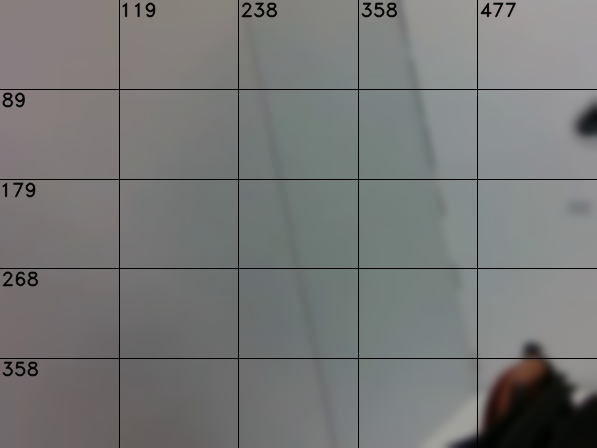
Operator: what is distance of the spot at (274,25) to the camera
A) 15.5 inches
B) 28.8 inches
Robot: B
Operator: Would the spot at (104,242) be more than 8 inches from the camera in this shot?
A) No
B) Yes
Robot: B
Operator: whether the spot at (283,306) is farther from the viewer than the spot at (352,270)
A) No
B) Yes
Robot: A
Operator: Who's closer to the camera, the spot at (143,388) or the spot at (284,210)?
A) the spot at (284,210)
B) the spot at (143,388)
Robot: B
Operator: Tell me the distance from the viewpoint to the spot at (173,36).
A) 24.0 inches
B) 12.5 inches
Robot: A
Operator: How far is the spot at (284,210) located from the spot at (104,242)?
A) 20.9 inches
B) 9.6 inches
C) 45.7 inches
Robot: B
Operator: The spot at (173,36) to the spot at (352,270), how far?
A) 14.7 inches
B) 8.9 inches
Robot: A
